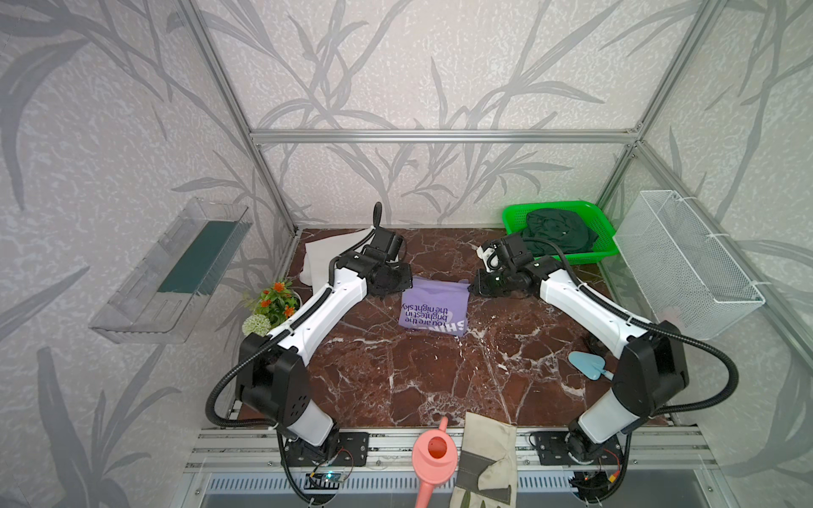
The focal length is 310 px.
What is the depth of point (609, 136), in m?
0.982
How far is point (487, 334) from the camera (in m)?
0.948
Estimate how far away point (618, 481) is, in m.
0.703
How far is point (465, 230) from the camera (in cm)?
122.8
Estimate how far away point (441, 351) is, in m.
0.918
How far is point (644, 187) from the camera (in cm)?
98.5
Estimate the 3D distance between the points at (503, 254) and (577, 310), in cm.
20.2
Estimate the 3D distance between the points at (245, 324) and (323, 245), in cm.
42.5
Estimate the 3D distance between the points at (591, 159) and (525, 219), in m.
0.296
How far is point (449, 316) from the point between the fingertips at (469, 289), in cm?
10.3
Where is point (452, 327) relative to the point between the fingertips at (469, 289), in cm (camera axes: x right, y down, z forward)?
-4.6, 11.7, 4.4
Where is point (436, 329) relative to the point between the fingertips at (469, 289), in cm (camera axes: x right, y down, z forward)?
-9.1, 12.5, 5.4
